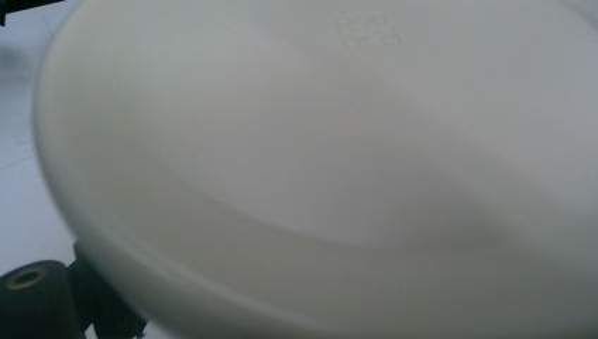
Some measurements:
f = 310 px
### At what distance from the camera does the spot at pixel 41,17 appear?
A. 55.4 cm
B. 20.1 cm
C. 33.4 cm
C

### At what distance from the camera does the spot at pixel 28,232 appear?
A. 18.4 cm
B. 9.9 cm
A

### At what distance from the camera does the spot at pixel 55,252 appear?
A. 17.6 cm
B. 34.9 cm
A

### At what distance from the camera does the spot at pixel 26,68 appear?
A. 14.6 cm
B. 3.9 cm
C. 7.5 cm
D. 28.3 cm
D

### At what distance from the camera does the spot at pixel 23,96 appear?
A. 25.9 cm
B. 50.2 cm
A

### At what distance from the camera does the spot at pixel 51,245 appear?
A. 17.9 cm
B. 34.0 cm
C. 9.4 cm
A

